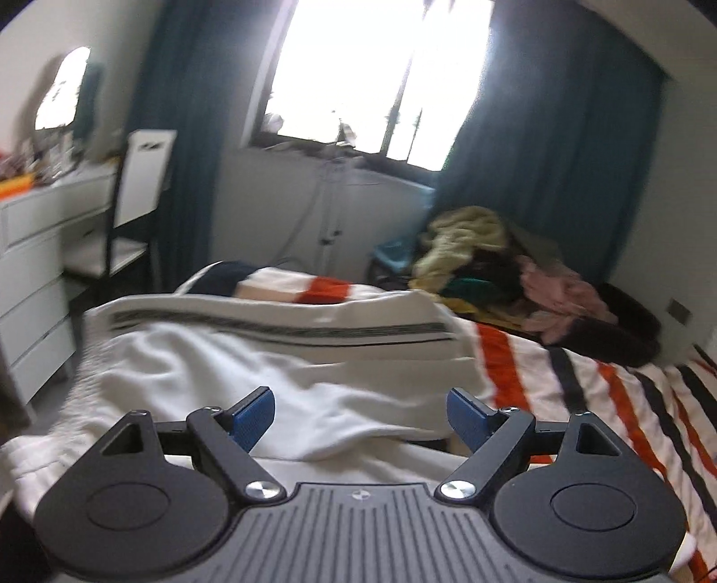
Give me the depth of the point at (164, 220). 1576 mm
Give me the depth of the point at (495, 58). 1213 mm
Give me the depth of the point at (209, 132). 1419 mm
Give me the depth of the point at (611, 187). 1471 mm
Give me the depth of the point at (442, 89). 1473 mm
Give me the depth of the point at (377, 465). 355 mm
